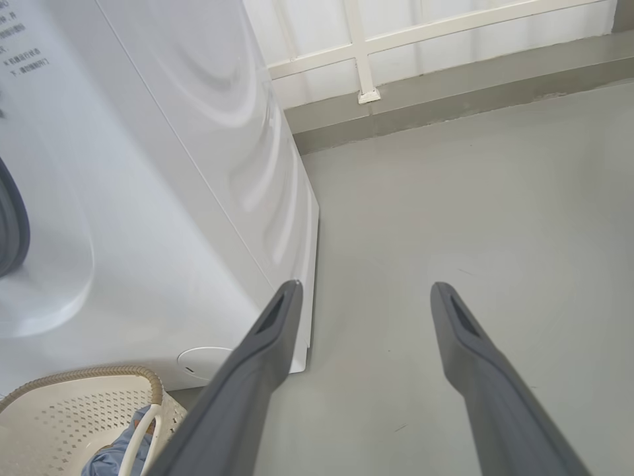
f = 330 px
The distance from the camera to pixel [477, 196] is 66.4cm.
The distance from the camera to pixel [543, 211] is 57.3cm.
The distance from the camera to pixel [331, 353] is 51.2cm.
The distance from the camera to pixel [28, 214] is 32.8cm.
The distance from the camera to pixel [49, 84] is 22.7cm.
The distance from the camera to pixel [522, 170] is 68.1cm.
